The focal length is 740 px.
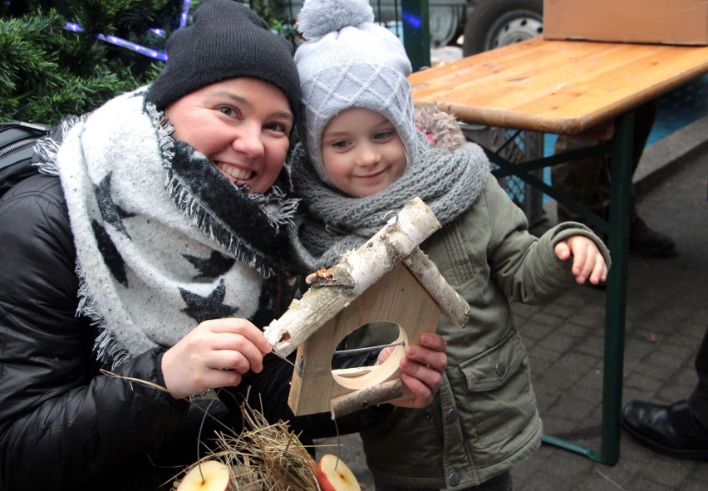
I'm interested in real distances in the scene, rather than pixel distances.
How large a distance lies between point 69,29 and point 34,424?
1317mm

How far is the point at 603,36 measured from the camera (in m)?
3.48

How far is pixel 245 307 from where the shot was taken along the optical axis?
181cm

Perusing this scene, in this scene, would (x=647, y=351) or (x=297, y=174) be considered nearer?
(x=297, y=174)

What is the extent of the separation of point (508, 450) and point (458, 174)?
2.59 feet

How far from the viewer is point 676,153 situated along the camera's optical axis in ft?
21.9

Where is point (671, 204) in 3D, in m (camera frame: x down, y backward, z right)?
(-0.32, -5.77, 2.48)

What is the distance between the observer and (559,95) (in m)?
2.65

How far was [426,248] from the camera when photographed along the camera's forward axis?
1.99m

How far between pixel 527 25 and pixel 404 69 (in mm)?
6057

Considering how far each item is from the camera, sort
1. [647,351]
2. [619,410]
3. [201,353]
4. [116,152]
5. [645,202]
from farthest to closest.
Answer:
[645,202] → [647,351] → [619,410] → [116,152] → [201,353]

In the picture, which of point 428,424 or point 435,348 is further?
point 428,424

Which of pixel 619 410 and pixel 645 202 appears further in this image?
pixel 645 202

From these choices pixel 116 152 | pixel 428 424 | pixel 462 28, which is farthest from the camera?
pixel 462 28

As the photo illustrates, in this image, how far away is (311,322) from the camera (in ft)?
4.41

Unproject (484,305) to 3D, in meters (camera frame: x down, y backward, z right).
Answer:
(0.16, -2.02, 0.36)

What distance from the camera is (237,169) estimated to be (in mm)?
1741

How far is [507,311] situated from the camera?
6.91 feet

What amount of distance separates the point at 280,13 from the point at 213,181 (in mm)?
1659

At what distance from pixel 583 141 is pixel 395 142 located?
2.88m

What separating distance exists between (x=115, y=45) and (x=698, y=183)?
5269 millimetres

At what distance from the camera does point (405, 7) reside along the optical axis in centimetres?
395

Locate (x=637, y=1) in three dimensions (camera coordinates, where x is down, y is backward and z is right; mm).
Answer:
(-1100, -3330, 1278)
